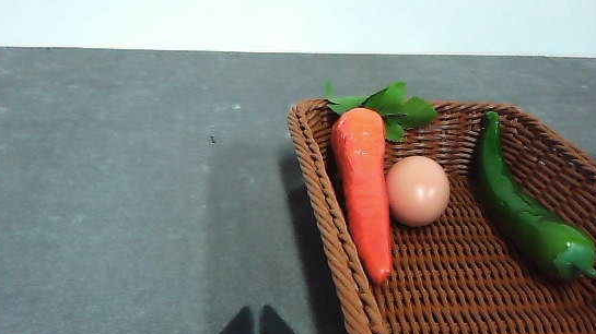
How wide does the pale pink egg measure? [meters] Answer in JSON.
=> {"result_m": 0.040}
